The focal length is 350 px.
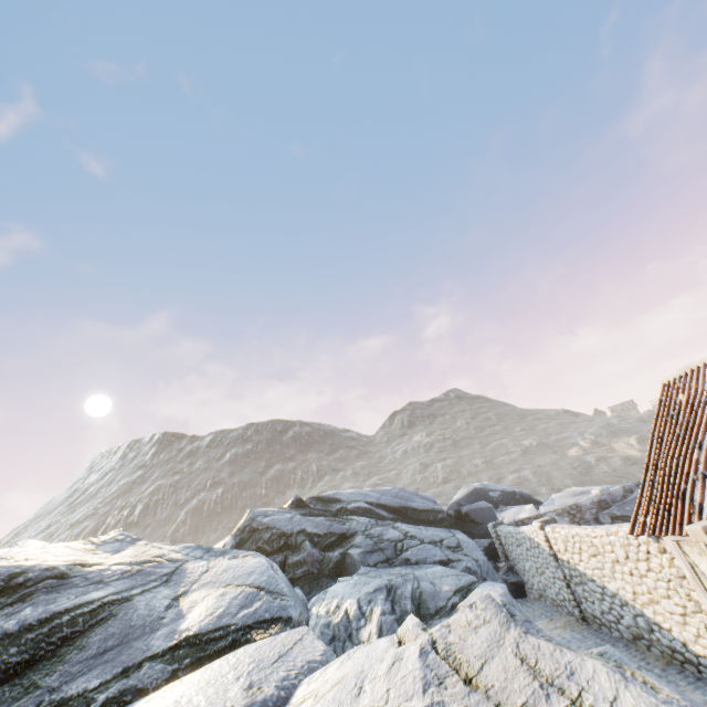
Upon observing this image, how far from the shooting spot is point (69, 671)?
6.54 metres

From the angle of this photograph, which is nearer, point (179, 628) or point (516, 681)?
point (516, 681)

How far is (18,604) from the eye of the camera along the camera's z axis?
7.66 metres

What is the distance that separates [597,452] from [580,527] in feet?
211

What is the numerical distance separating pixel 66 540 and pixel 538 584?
313 ft

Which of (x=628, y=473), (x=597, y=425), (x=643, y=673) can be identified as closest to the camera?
(x=643, y=673)

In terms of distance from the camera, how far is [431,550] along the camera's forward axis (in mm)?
15477

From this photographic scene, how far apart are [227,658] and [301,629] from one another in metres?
1.42

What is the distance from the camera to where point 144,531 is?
73.1 metres

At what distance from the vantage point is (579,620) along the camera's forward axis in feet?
39.4

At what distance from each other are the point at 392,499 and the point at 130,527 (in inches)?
3070

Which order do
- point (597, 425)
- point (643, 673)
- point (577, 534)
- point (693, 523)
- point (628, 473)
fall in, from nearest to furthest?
point (643, 673), point (693, 523), point (577, 534), point (628, 473), point (597, 425)

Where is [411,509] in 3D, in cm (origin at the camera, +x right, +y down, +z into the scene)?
(337, 908, 2053)

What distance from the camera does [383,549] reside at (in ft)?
51.1

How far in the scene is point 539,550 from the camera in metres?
13.9

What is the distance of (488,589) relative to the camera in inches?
390

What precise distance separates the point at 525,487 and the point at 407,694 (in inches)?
2278

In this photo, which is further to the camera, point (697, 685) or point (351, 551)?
point (351, 551)

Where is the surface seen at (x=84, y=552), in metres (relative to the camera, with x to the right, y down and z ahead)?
(-8.67, 6.43, 11.39)

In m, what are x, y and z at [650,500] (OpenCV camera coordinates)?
(6.65, 3.31, 7.93)

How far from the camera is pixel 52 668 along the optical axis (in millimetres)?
6566

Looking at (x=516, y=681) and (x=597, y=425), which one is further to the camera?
(x=597, y=425)

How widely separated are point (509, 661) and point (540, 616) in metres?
13.9
